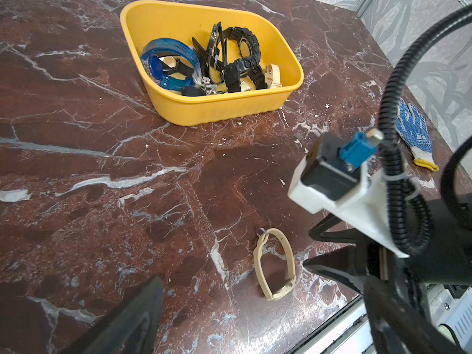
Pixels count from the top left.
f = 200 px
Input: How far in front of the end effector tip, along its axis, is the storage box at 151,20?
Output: 0.277 m
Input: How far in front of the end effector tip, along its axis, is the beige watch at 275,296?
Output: 0.072 m
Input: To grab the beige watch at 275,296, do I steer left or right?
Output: right
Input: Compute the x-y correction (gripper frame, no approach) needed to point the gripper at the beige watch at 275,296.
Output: right by 0.011 m, down by 0.115 m
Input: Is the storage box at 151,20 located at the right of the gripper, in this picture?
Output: no
